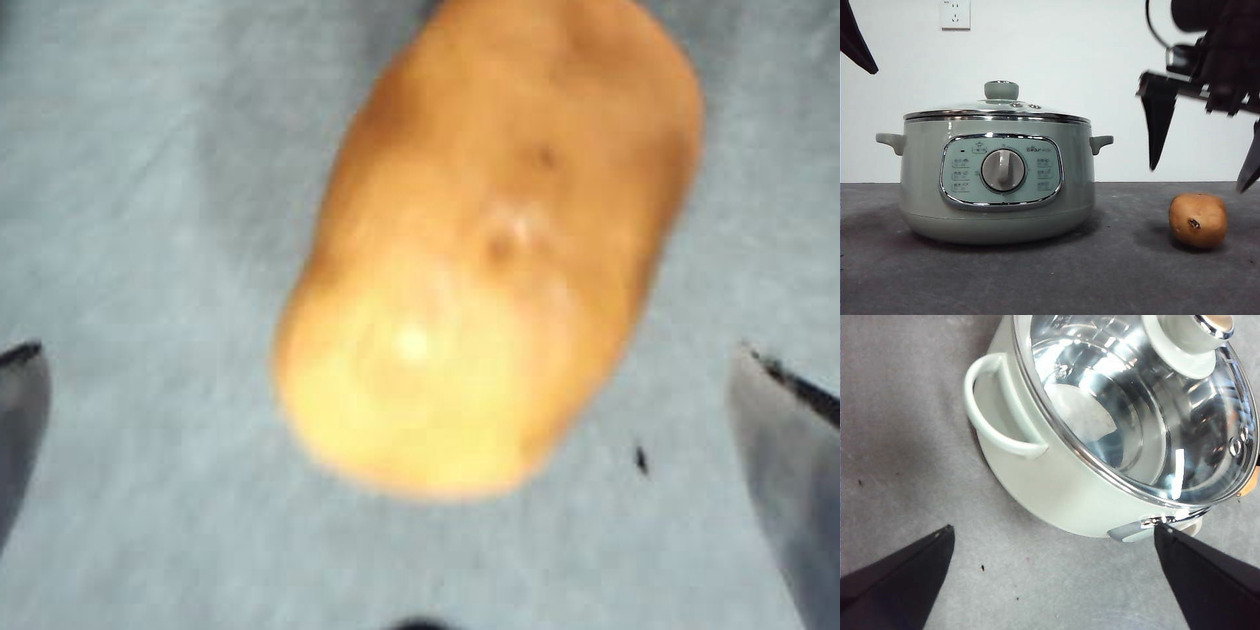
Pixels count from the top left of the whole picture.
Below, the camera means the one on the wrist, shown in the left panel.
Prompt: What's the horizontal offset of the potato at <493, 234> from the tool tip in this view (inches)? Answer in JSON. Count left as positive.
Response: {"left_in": -0.5}

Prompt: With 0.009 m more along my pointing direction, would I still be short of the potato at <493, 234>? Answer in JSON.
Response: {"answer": true}

